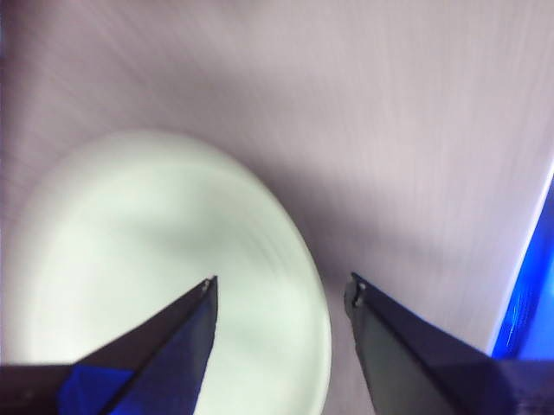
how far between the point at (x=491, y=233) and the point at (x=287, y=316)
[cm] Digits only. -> 11.5
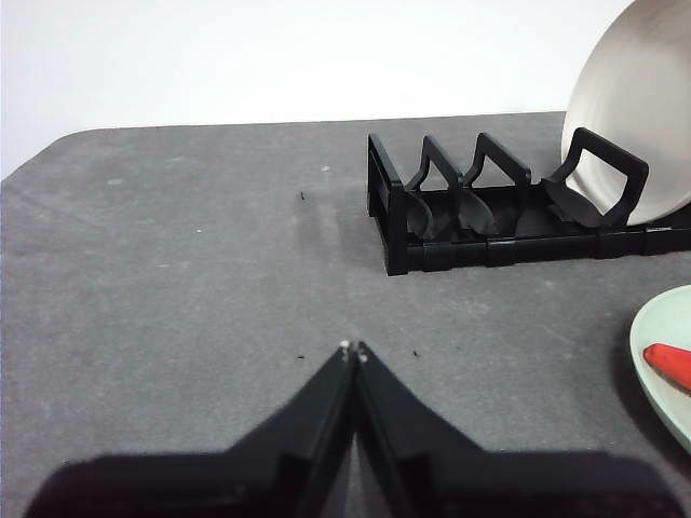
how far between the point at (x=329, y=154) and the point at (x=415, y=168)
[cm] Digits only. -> 11.3
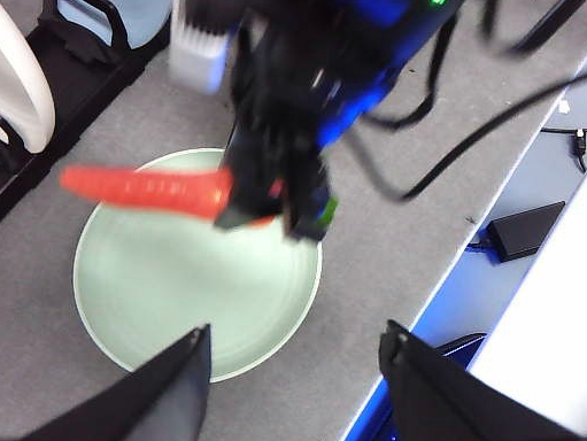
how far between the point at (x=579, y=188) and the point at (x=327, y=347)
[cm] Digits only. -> 25.5
